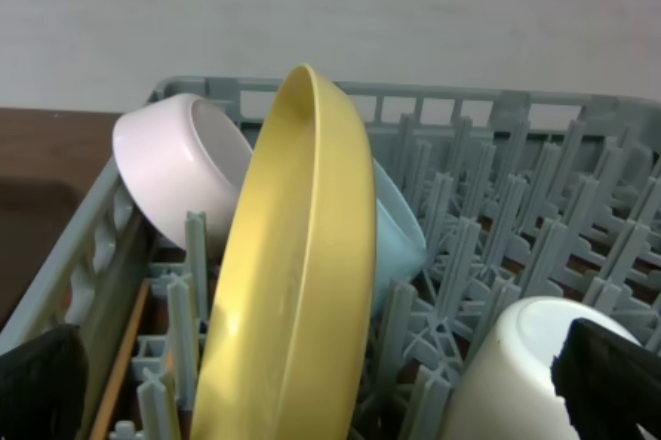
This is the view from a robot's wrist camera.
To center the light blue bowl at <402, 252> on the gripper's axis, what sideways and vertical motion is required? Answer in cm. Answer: Right: 4.8 cm and down: 7.1 cm
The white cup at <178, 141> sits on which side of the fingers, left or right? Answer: Left
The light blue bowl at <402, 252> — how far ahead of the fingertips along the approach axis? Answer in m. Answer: Roughly 0.155 m
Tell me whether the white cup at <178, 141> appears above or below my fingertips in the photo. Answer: Above
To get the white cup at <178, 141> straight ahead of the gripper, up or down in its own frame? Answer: Down
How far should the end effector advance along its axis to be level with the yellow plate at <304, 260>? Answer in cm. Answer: Roughly 1.5 cm
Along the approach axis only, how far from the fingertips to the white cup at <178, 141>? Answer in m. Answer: Roughly 0.209 m
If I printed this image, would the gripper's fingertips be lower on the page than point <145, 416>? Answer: No
